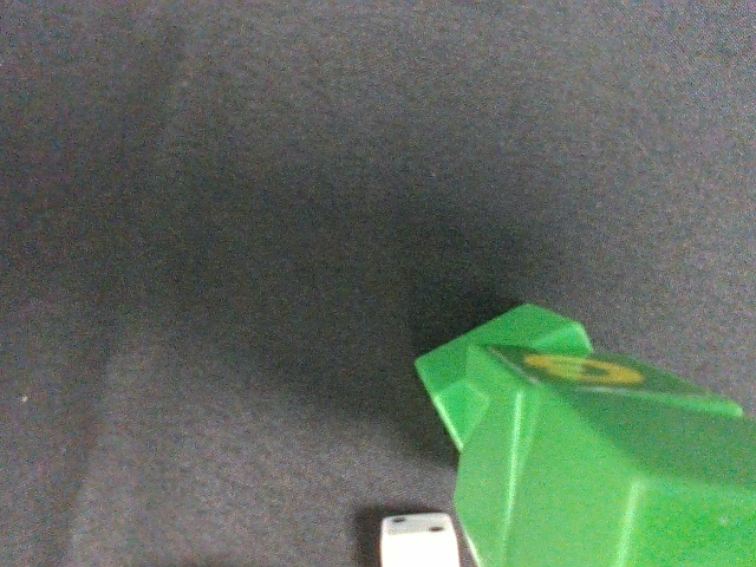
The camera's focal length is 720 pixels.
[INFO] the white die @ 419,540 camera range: 16cm
